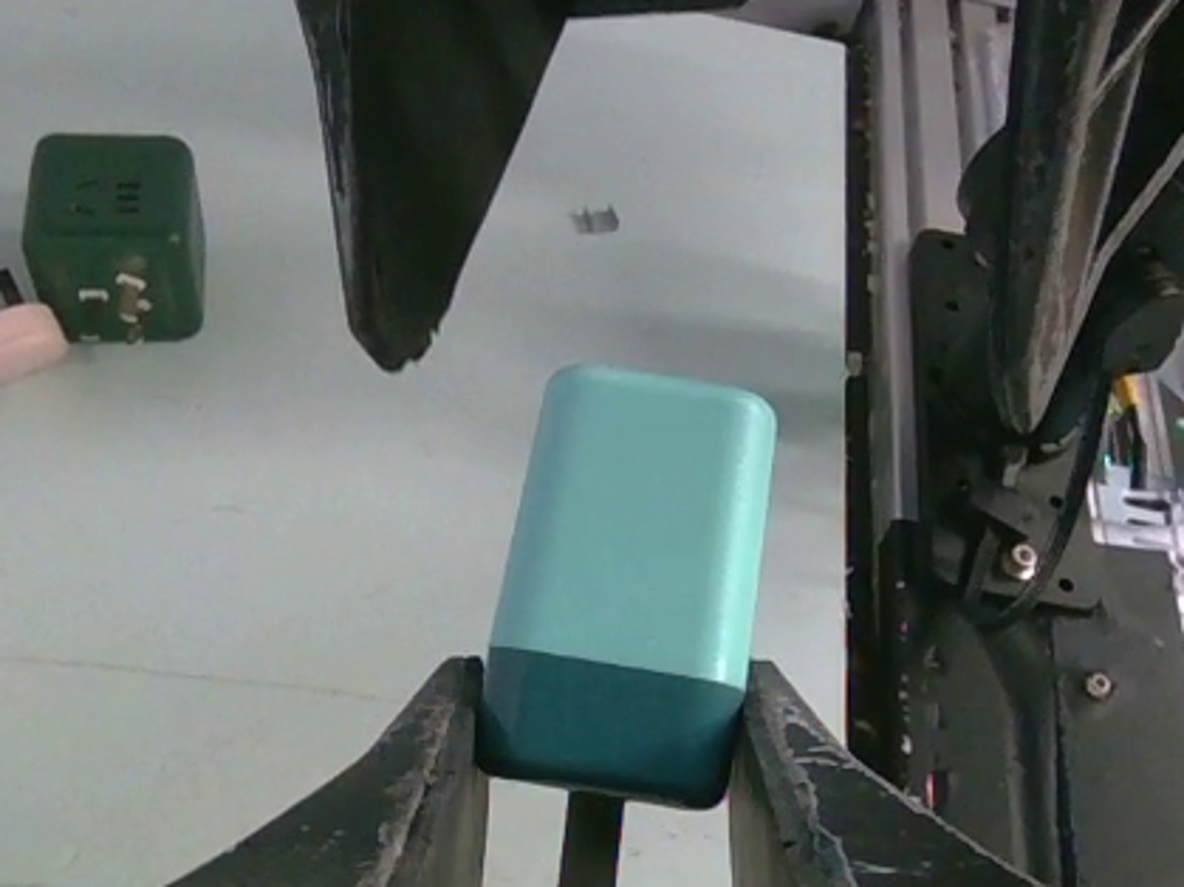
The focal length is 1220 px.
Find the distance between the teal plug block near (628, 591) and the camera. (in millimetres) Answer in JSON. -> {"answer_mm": 123}
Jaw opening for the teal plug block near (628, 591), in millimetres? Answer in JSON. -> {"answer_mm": 26}
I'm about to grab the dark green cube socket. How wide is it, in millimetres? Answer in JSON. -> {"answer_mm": 60}
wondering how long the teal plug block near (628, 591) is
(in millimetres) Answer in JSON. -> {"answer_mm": 44}
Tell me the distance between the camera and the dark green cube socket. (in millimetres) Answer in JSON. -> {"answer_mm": 438}
